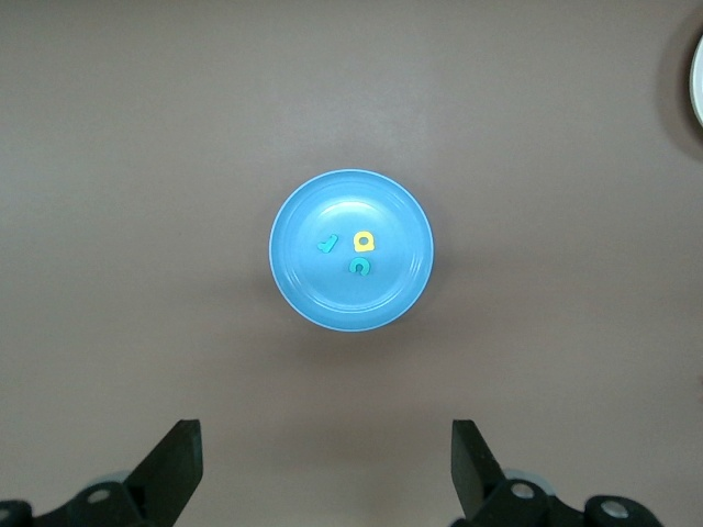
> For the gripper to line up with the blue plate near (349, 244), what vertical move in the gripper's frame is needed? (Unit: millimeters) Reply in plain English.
Looks like 60 mm up.
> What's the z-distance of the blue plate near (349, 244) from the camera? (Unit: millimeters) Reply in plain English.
Roughly 529 mm.
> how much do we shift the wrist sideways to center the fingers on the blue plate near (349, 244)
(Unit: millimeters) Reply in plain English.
For the blue plate near (349, 244): 3 mm to the right.
